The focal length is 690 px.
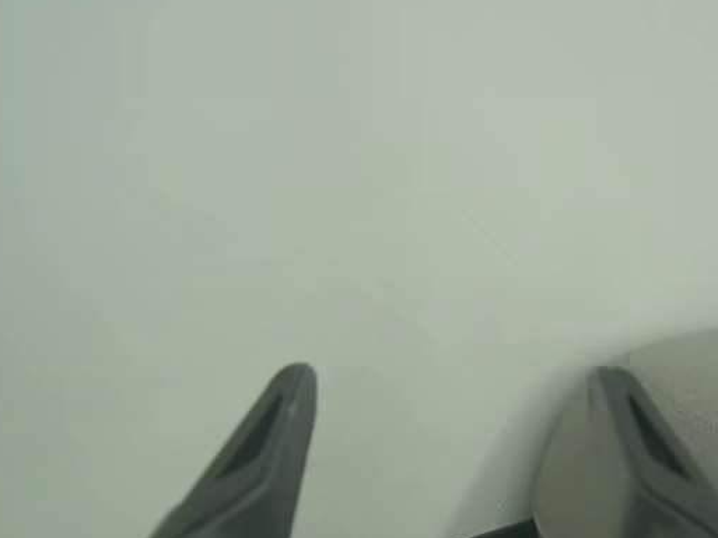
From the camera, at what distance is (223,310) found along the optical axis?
51.7 cm

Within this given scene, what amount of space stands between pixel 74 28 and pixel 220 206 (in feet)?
0.432

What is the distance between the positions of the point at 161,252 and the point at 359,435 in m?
0.254

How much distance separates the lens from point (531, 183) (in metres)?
0.597

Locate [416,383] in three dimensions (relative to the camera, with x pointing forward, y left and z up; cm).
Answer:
(62.9, -5.5, -10.8)

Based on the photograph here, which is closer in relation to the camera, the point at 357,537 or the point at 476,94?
the point at 476,94

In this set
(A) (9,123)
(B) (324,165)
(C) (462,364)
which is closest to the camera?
(A) (9,123)

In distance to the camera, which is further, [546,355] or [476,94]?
[546,355]

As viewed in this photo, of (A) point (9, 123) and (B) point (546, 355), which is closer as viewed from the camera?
(A) point (9, 123)

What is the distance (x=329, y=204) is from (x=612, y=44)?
279 millimetres

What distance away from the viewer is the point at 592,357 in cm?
72.8

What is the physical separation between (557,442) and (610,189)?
0.869 feet

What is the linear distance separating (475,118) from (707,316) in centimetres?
45.5

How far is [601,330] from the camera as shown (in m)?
0.717

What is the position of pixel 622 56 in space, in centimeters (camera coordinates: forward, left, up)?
(58.5, -22.7, 18.4)

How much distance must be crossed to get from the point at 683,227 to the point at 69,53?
593mm

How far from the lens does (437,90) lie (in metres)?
0.523

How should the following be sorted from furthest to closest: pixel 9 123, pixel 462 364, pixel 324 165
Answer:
pixel 462 364 → pixel 324 165 → pixel 9 123

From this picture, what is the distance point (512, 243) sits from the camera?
24.24 inches

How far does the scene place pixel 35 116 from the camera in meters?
0.420

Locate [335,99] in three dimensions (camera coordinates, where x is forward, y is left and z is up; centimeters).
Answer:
(49.3, 1.4, 11.5)

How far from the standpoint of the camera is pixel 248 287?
0.519 metres

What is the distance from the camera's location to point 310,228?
52.1 cm
